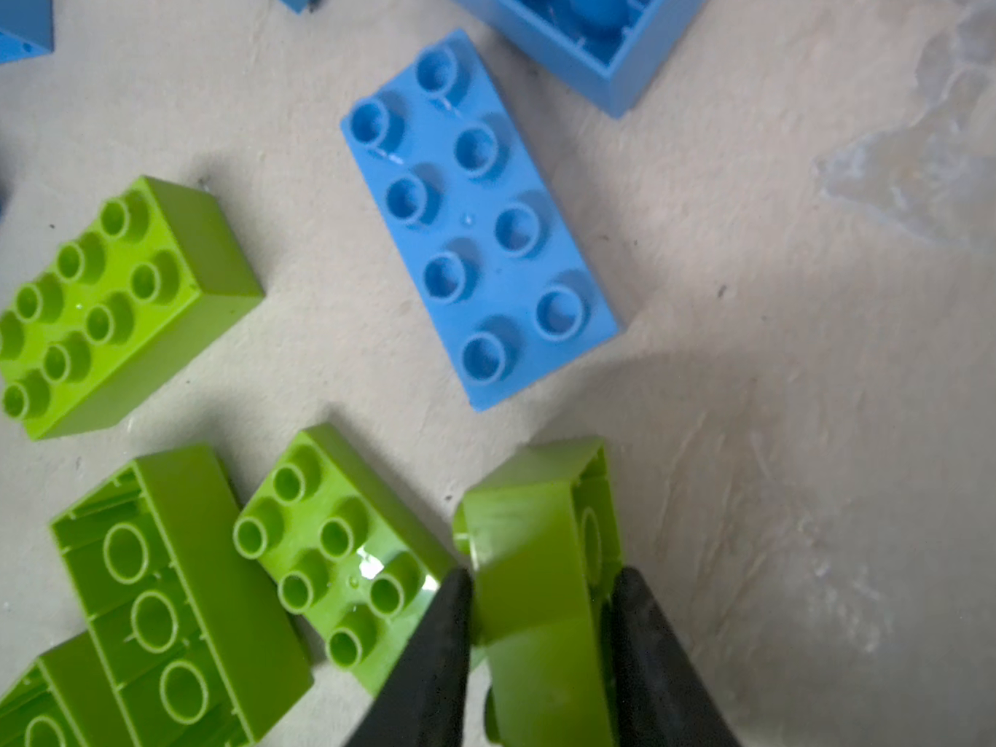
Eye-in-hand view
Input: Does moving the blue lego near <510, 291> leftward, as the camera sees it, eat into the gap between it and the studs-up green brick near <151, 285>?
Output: yes
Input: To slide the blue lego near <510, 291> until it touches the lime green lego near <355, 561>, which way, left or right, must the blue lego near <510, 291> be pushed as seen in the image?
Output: left
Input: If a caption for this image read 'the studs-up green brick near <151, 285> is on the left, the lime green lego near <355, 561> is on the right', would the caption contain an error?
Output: no
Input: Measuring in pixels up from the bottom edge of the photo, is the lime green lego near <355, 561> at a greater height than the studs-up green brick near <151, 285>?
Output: no
